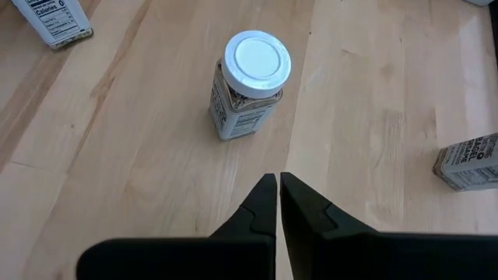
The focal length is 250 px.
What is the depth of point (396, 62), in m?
0.338
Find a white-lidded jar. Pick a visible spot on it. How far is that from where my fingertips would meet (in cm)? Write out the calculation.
Where the fingertips would meet: pixel (274, 184), depth ≈ 10.9 cm
White-lidded jar: pixel (253, 66), depth ≈ 15.9 cm
Forward = object depth - fingertip depth = 15.9 - 10.9 = 5.0 cm
Right of the fingertips ≈ -0.9 cm
Down from the fingertips ≈ -6.6 cm
Straight-line distance = √(forward² + right² + down²) = √(5.0² + (-0.9)² + (-6.6)²) = 8.3 cm
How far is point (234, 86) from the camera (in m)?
0.161
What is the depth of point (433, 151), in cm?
30.8
